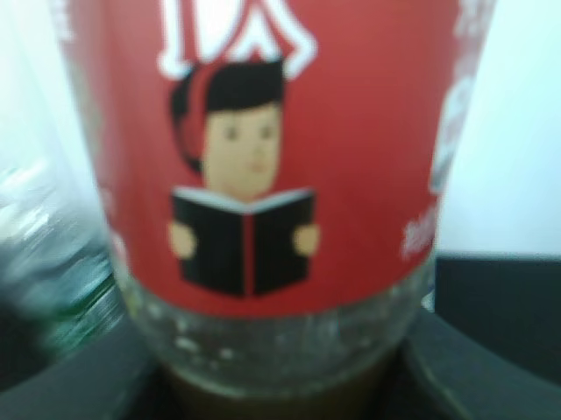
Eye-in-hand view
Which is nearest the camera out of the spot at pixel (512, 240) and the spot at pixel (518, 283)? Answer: the spot at pixel (518, 283)
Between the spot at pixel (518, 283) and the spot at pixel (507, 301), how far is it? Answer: 0.032 m
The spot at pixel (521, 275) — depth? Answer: 0.450 m
